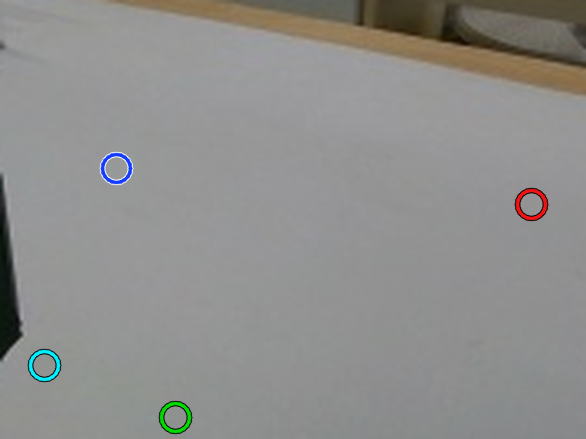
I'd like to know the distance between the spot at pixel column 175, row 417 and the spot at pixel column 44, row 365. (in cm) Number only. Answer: 4.9
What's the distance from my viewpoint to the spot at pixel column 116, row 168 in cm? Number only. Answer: 33.3
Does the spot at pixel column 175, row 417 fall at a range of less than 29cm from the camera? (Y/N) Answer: Y
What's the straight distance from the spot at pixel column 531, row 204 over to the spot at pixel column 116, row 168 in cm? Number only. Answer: 18.9
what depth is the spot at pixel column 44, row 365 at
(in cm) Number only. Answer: 23.2
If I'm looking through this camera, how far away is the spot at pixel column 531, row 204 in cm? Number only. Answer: 31.2
